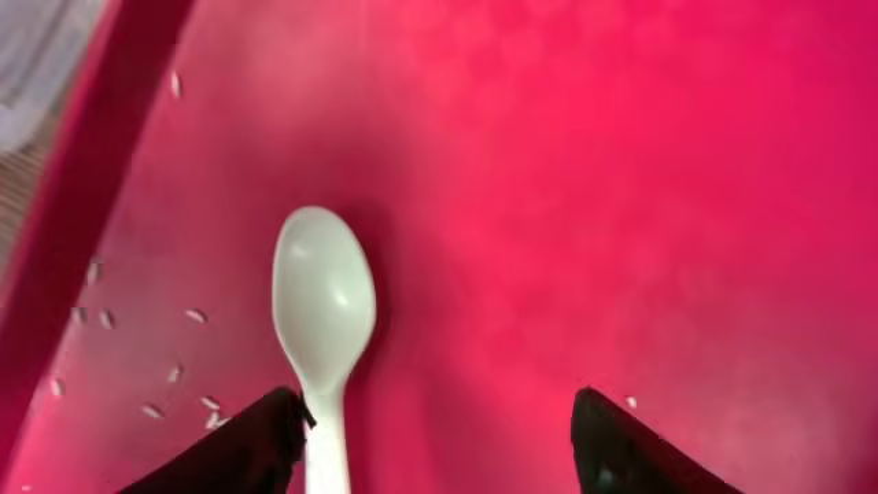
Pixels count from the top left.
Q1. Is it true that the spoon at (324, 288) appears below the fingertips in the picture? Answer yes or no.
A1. No.

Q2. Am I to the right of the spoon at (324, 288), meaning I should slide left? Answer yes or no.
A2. Yes.

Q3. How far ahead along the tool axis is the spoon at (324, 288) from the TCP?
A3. The fingertips would draw even with the spoon at (324, 288) after a forward move of 5.2 centimetres.

